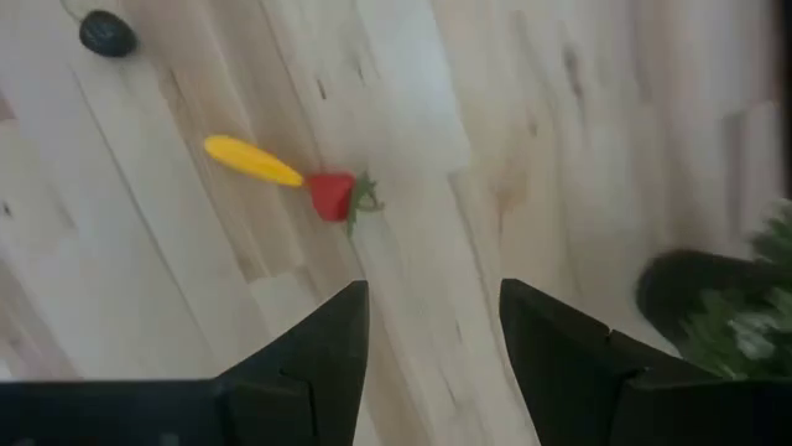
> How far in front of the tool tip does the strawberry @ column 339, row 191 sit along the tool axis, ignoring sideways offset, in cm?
14.2
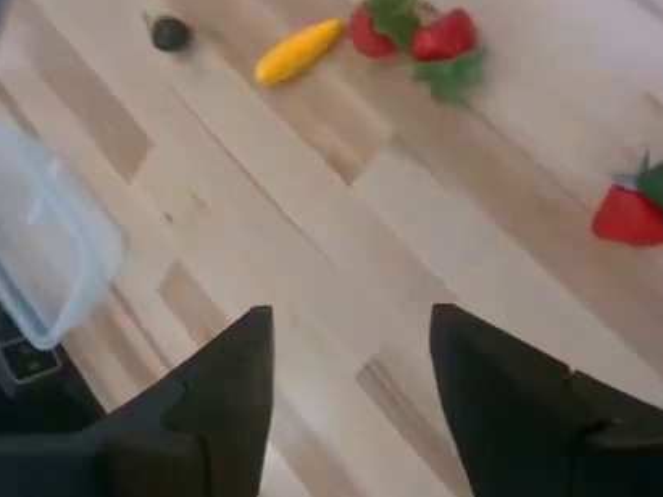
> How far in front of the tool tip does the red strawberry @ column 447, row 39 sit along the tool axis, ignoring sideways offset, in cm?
16.7
